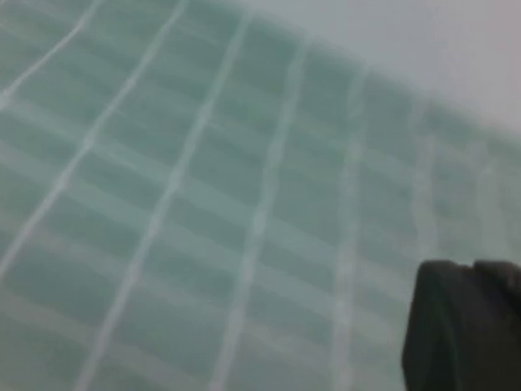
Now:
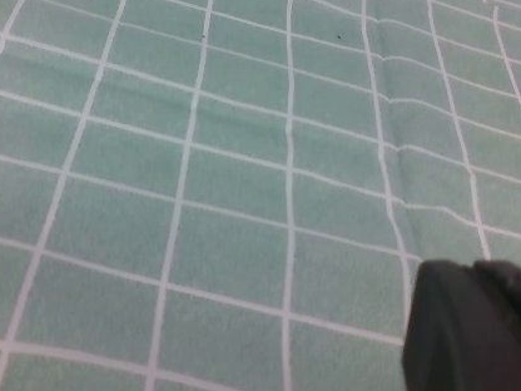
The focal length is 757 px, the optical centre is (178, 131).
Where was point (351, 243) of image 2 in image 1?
hidden
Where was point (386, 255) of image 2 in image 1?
hidden
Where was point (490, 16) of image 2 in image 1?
out of view
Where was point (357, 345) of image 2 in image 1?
out of view
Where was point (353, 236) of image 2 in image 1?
hidden
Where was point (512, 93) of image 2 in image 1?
out of view
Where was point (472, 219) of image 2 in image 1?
out of view
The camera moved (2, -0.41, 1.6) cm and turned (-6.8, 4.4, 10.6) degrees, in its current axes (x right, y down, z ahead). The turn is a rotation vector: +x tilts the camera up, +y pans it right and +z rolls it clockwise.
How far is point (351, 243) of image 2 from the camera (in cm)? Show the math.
Same point in image 1: hidden, so can't triangulate
Estimated depth: about 31.0 cm
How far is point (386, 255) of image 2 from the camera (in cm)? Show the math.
Same point in image 1: hidden, so can't triangulate
Estimated depth: about 31.0 cm
